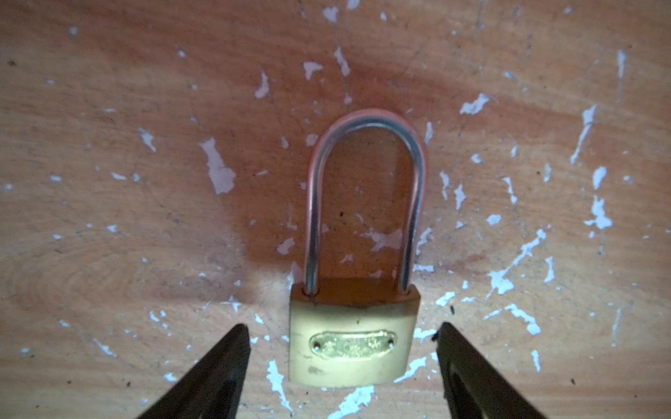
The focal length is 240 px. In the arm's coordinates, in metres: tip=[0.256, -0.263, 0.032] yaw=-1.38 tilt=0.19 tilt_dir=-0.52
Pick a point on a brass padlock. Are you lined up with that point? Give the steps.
Brass padlock: at (352, 319)
Where the gripper would land: (337, 327)
Gap right in the picture ≈ 0.007 m
Gap up in the picture ≈ 0.003 m
Picture right, in the arm's axes = (cos(yaw), sin(yaw)) = (cos(-1.38), sin(-1.38)) = (0.190, -0.982)
Picture up, in the arm's axes = (-sin(yaw), cos(yaw)) = (0.982, 0.190)
Move = gap right × picture right + gap up × picture up = 0.007 × (0.190, -0.982) + 0.003 × (0.982, 0.190) = (0.004, -0.006) m
Target = tip + move = (0.256, -0.263) + (0.004, -0.006) = (0.260, -0.269) m
Distance to move = √(0.004² + (-0.006)²) = 0.007 m
Lined up (within 0.02 m)? 0.007 < 0.02, so yes
